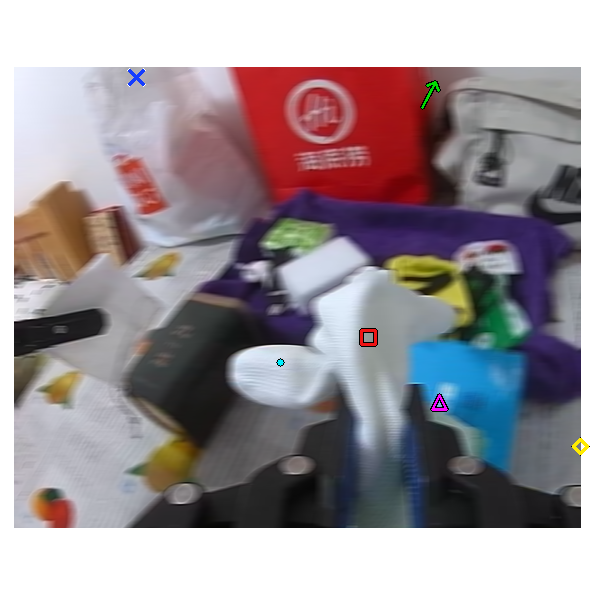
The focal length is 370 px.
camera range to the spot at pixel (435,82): 42.2 cm
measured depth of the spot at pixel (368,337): 10.6 cm
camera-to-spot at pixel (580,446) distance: 18.3 cm
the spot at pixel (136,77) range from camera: 38.6 cm
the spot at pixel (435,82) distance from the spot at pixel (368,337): 47.3 cm
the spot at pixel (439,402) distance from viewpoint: 19.3 cm
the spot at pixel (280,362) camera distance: 12.3 cm
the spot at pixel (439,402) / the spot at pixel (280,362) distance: 11.8 cm
